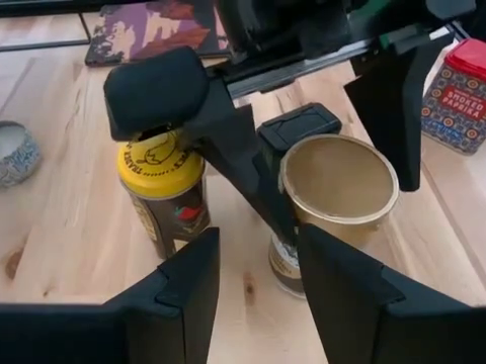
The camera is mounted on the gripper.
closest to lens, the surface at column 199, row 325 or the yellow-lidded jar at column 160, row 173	surface at column 199, row 325
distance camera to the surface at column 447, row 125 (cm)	32.1
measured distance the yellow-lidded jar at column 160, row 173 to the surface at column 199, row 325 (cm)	10.9
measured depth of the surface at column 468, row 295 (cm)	24.1
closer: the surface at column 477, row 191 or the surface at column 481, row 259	surface at column 481, row 259
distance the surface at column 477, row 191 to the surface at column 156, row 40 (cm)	40.7
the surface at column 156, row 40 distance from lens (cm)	43.9
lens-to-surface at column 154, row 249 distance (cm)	26.0
